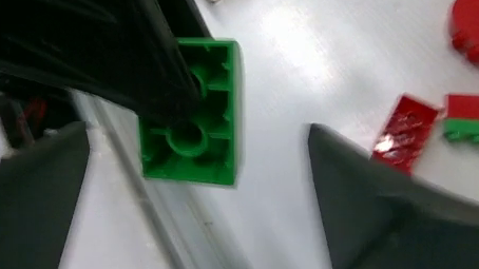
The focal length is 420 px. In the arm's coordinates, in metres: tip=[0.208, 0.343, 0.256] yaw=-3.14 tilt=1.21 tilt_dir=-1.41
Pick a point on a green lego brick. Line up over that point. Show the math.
Green lego brick: at (197, 151)
Going straight down, the gripper lands at: (196, 133)
Error right in the image: about 0.010 m
Error up in the image: about -0.010 m
Image right, in the arm's axes = (cos(yaw), sin(yaw)) = (cos(-3.14), sin(-3.14)) = (-1.000, -0.002)
Image up, in the arm's axes = (-sin(yaw), cos(yaw)) = (0.002, -1.000)
Move = error right * image right + error up * image up = 0.010 * (-1.000, -0.002) + (-0.010) * (0.002, -1.000) = (-0.010, 0.010) m
Target = tip + move = (0.208, 0.343) + (-0.010, 0.010) = (0.198, 0.353) m
Length of the move = sqrt((-0.010)^2 + 0.010^2) = 0.014 m
Lined up to begin with (within 0.02 m)? 0.014 < 0.02, so yes
